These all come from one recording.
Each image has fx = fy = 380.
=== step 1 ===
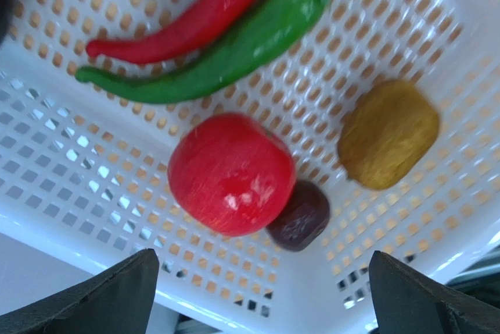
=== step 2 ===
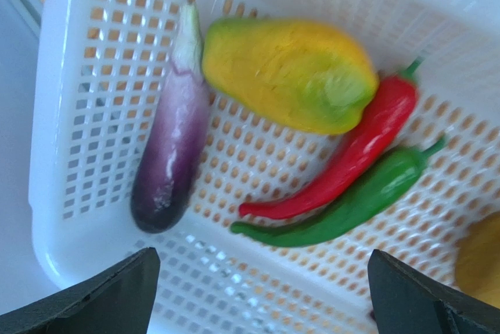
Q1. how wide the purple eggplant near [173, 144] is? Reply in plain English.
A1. Just about 0.038 metres.

